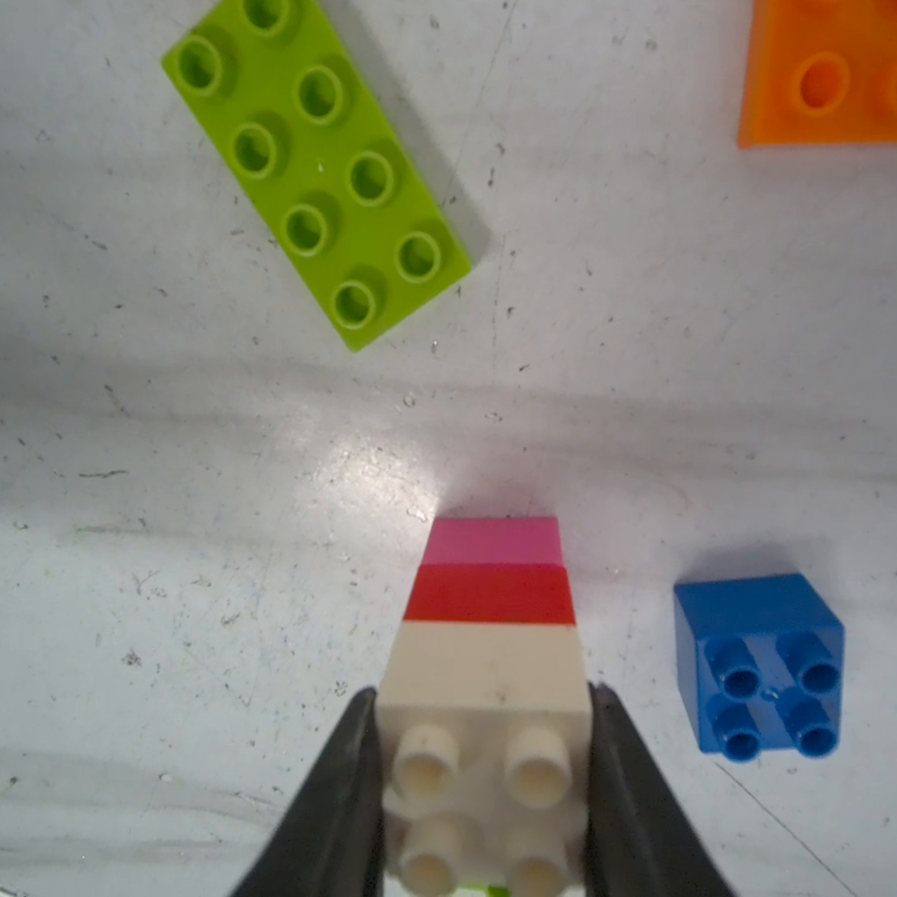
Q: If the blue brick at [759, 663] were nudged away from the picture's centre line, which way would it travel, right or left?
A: right
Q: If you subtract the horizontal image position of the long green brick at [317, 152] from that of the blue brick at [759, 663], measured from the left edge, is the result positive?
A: yes
